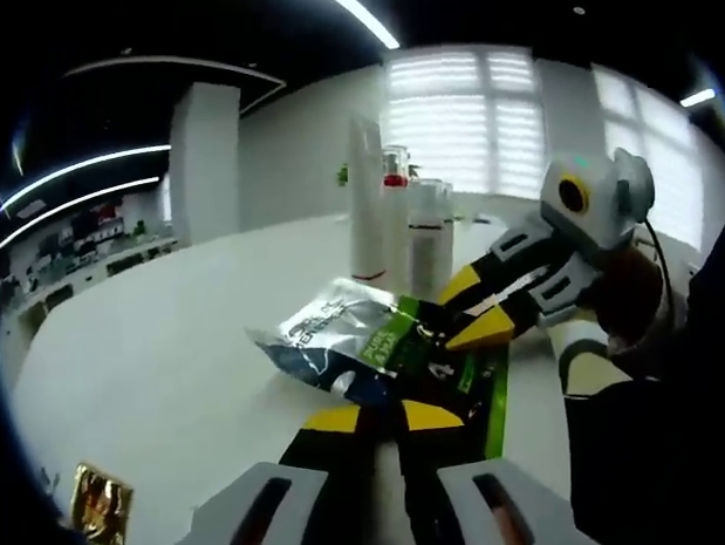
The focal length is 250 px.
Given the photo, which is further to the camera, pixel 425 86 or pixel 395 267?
pixel 425 86

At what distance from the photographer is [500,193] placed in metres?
1.988

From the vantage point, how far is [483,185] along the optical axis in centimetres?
205.1

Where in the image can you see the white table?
(166, 346)

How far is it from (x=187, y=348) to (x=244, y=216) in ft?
12.920

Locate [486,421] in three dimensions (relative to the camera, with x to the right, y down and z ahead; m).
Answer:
(0.065, 0.078, 0.101)

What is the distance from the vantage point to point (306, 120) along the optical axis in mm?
2679

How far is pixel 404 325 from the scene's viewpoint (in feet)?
0.550

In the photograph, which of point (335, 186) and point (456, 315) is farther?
point (335, 186)

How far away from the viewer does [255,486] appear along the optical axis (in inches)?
1.65

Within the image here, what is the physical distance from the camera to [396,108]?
2.198 metres

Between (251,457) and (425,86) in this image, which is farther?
(425,86)

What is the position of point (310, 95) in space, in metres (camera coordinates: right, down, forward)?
(-0.698, -2.292, 2.559)

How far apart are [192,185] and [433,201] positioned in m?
2.807

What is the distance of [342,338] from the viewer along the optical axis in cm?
15.7

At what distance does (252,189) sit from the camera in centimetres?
336.0

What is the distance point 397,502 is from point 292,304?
227 millimetres

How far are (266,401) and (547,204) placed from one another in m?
0.238
